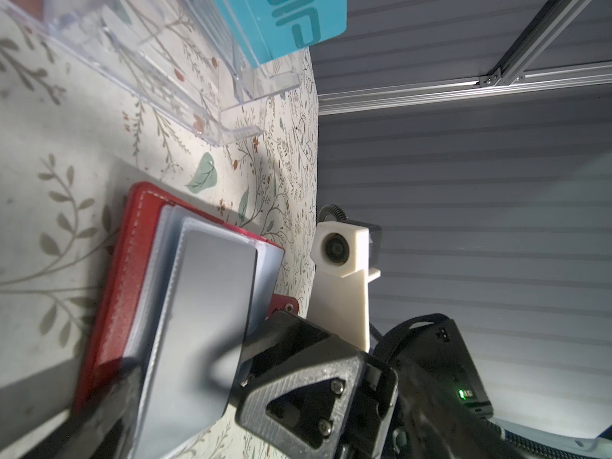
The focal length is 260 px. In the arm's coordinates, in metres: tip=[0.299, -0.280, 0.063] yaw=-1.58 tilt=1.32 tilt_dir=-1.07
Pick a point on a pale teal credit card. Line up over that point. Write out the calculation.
Pale teal credit card: pixel (275, 27)
Where the gripper would land: (174, 365)
Error right in the picture ≈ 0.028 m
Error up in the picture ≈ 0.144 m
Picture right, in the arm's axes = (cos(yaw), sin(yaw)) = (cos(-1.58), sin(-1.58)) = (-0.009, -1.000)
Picture up, in the arm's axes = (-sin(yaw), cos(yaw)) = (1.000, -0.009)
Move = error right × picture right + error up × picture up = 0.028 × (-0.009, -1.000) + 0.144 × (1.000, -0.009) = (0.144, -0.029) m
Goal = tip + move = (0.299, -0.280) + (0.144, -0.029) = (0.443, -0.309) m
Distance to move = √(0.144² + (-0.029)²) = 0.147 m
Already lined up (within 0.02 m)? 0.147 ≥ 0.02, so no
